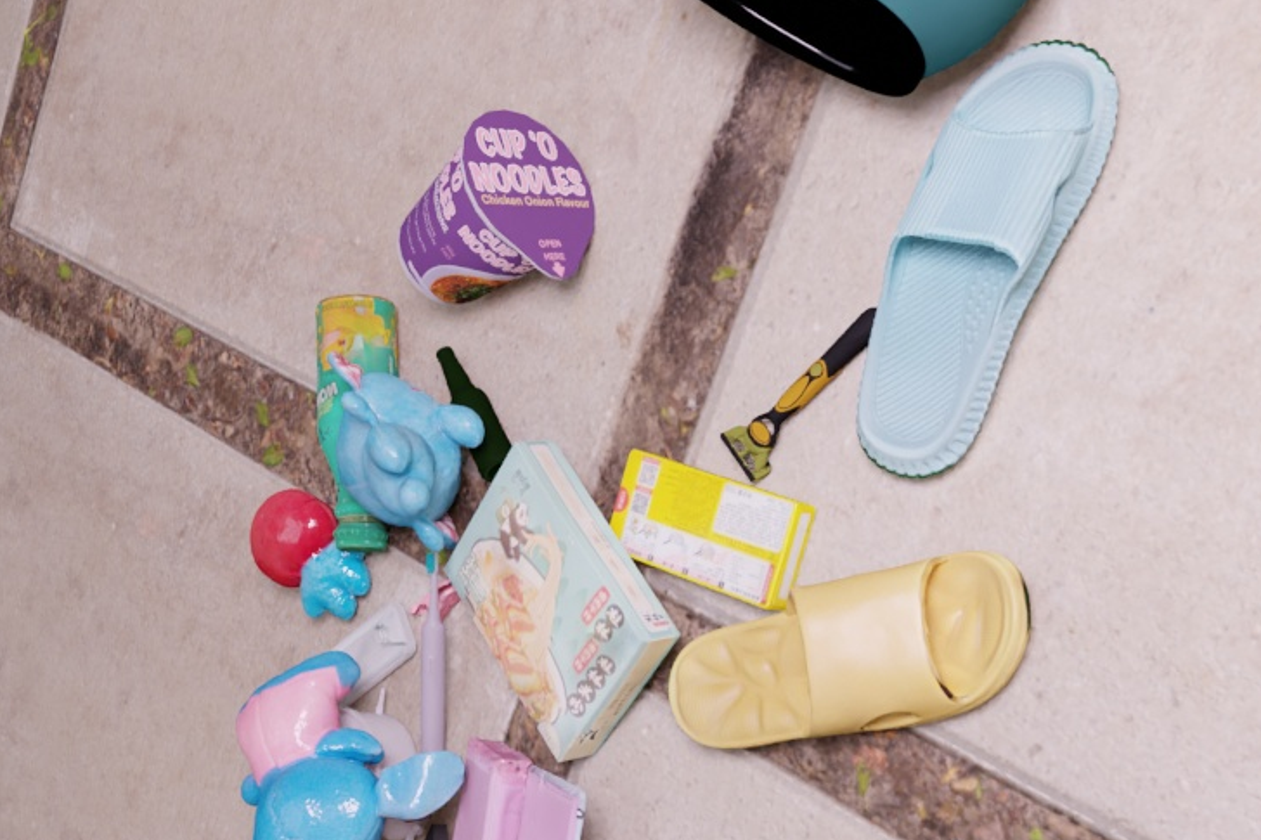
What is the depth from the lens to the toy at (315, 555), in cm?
136.5
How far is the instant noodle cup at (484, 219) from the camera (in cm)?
121.2
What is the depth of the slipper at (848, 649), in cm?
100.9
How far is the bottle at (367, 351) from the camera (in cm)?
132.1
